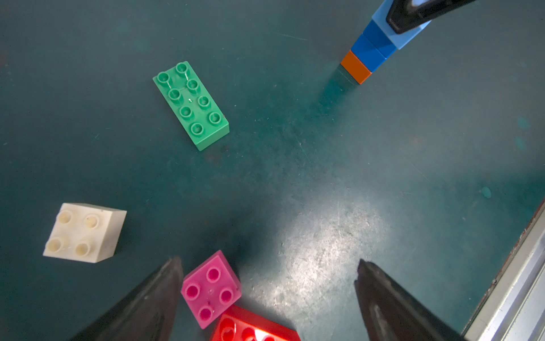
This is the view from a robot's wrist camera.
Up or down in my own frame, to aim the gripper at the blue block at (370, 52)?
Up.

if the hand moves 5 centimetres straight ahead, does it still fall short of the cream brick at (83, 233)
No.

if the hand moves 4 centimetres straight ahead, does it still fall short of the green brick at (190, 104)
Yes.

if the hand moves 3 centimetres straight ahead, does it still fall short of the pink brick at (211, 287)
No.

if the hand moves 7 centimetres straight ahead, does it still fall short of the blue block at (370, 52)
Yes.

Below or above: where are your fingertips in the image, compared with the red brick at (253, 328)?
Above.

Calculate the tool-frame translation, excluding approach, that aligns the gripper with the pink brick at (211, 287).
Left: 4.1 centimetres and down: 3.9 centimetres.

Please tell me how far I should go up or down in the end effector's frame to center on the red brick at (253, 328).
Down: 6.3 centimetres.

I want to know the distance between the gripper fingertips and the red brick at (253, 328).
Roughly 6.5 centimetres.

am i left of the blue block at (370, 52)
Yes.

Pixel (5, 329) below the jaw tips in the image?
Yes.

